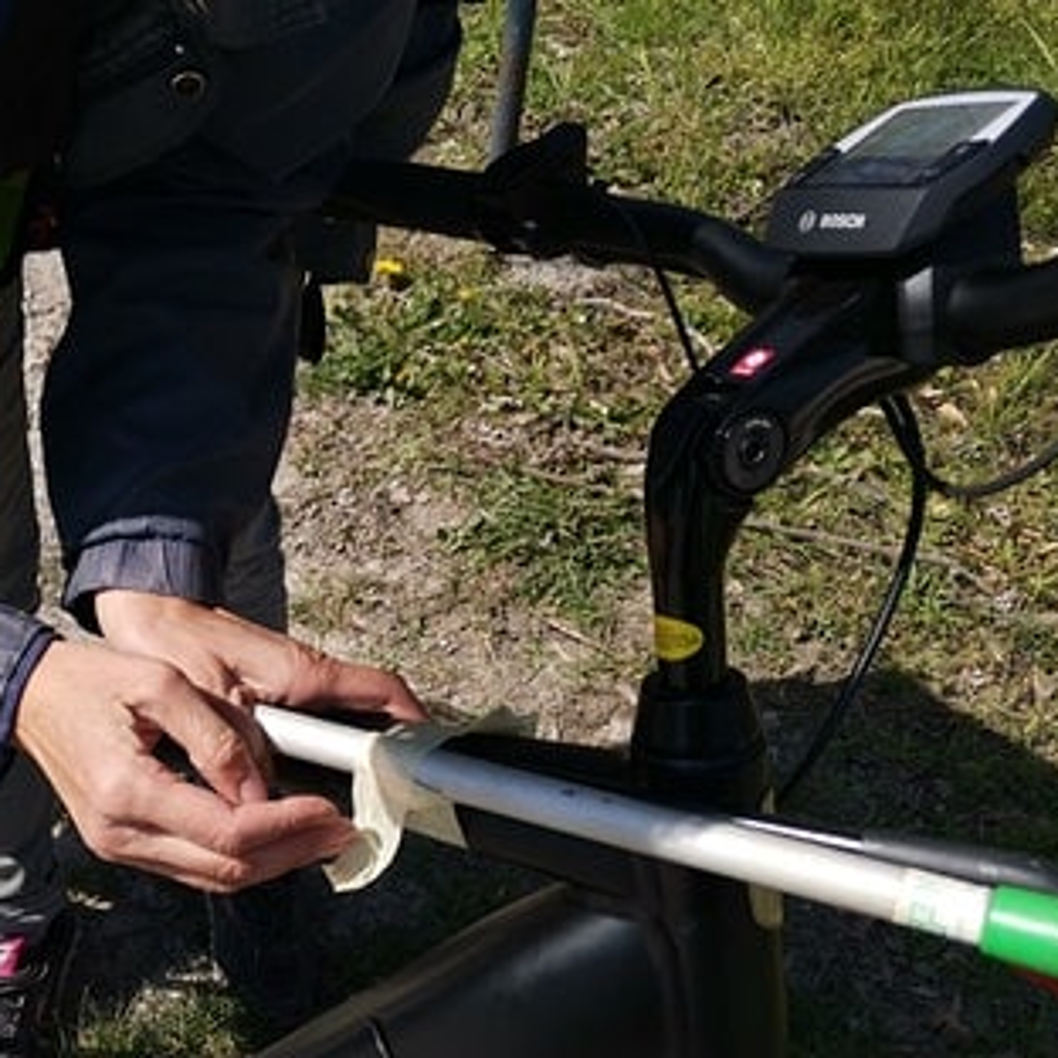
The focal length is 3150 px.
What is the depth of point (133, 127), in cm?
167.7
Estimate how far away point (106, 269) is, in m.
1.780
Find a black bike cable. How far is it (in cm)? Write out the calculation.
Pixel: (886, 601)
Edge pixels: (781, 805), (910, 405)
Size in the image = sqrt((910 - 781)^2 + (805 - 405)^2) = 420 px
True size ≈ 22.1 cm
Distance = focal length * true size / size in the image = 3150 * 22.1 / 420 = 165.8 cm
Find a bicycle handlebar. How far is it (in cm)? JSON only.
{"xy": [757, 269], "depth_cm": 162.9}
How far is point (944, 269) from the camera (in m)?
1.510
